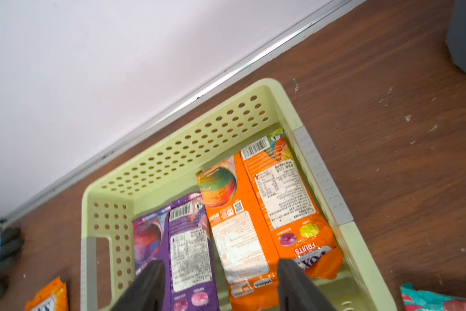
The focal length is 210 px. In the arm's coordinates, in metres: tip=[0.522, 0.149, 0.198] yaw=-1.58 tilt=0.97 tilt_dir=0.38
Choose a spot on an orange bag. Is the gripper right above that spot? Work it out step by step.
Orange bag: pixel (256, 212)
Spot straight below the gripper: (285, 259)
Offset right in the image: about -0.020 m
Offset up in the image: about 0.045 m
Image right, in the arm's axes = (cos(yaw), sin(yaw)) = (cos(-1.58), sin(-1.58)) = (-0.009, -1.000)
Image up, in the arm's axes = (-sin(yaw), cos(yaw)) = (1.000, -0.009)
Move = offset right * image right + offset up * image up = -0.020 * (-0.009, -1.000) + 0.045 * (1.000, -0.009) = (0.045, 0.020) m
New position = tip + move = (0.522, 0.149) + (0.045, 0.020) = (0.567, 0.169) m
Distance to move = sqrt(0.045^2 + 0.020^2) = 0.049 m
Lined up (within 0.02 m)? 0.049 >= 0.02, so no
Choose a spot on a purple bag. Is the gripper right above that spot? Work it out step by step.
Purple bag: pixel (189, 256)
Spot straight below the gripper: (285, 259)
Offset right in the image: about -0.104 m
Offset up in the image: about 0.001 m
Image right, in the arm's axes = (cos(yaw), sin(yaw)) = (cos(-1.58), sin(-1.58)) = (-0.009, -1.000)
Image up, in the arm's axes = (-sin(yaw), cos(yaw)) = (1.000, -0.009)
Move = offset right * image right + offset up * image up = -0.104 * (-0.009, -1.000) + 0.001 * (1.000, -0.009) = (0.002, 0.104) m
New position = tip + move = (0.522, 0.149) + (0.002, 0.104) = (0.524, 0.253) m
Distance to move = sqrt(0.002^2 + 0.104^2) = 0.104 m
Lined up (within 0.02 m)? 0.104 >= 0.02, so no
